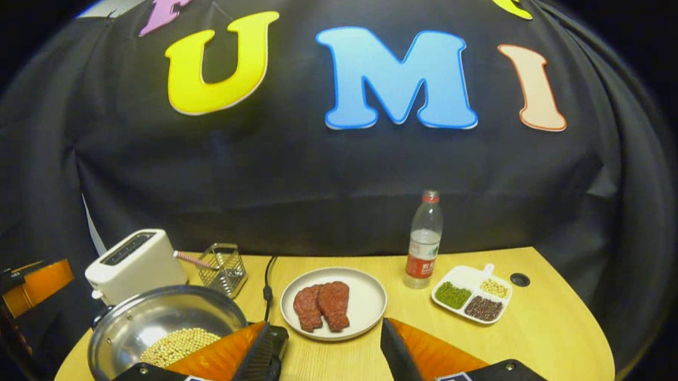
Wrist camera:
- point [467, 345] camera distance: 28.1 cm.
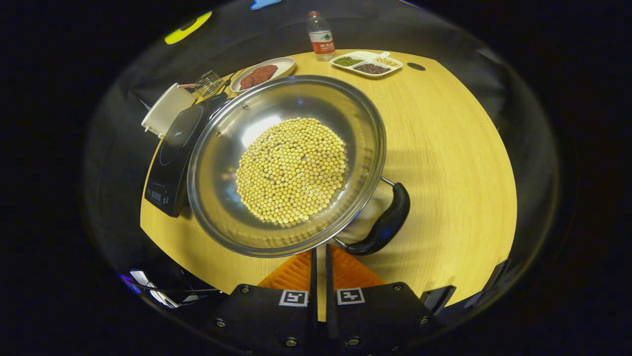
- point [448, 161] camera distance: 18.5 cm.
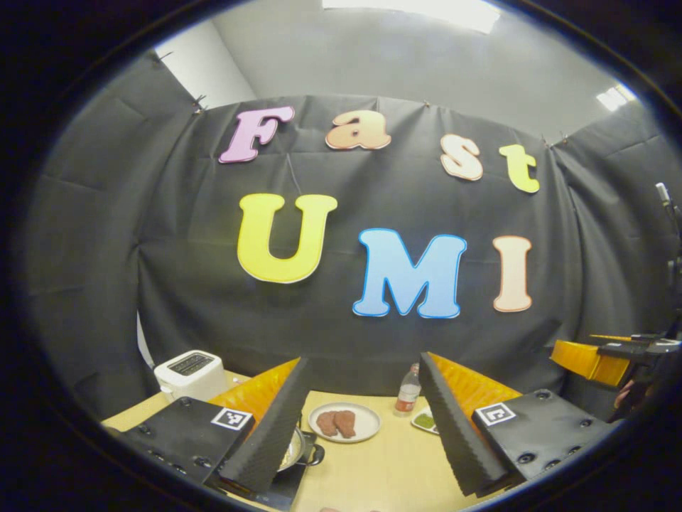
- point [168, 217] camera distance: 75.9 cm.
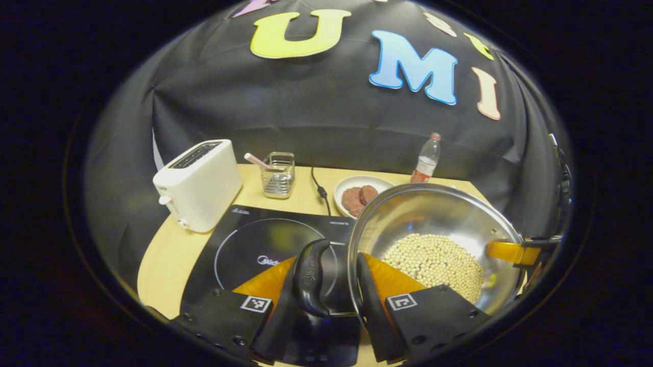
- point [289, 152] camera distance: 56.4 cm.
